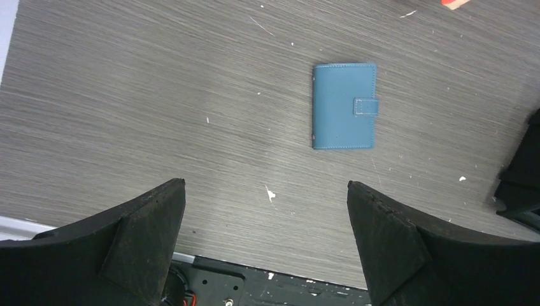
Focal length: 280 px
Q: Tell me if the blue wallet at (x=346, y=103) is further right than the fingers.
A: Yes.
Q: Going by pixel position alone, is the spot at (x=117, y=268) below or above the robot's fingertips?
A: Below.
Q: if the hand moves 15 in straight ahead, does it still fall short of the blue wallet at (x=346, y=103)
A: No.
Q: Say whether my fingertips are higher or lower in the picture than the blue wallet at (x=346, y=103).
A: Lower.
